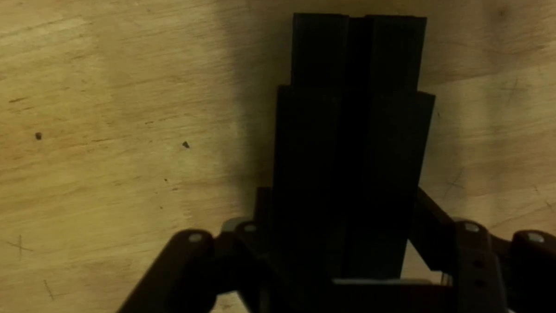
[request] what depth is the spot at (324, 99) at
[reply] 13.2 cm
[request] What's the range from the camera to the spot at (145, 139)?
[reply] 21.3 cm
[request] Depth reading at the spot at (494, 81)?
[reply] 20.3 cm
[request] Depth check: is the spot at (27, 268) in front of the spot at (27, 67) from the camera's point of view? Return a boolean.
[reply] false
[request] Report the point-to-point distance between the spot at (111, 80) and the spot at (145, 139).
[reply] 4.0 cm
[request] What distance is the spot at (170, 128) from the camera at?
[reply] 21.1 cm
